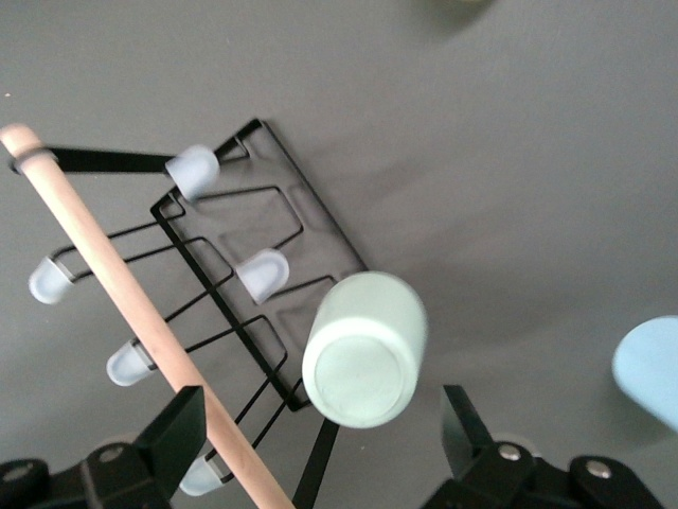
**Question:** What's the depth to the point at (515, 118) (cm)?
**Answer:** 31.3 cm

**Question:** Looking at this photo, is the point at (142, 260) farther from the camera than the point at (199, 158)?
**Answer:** yep

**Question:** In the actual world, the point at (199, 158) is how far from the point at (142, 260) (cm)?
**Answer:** 22.4 cm

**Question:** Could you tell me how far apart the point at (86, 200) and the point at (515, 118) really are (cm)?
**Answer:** 38.4 cm

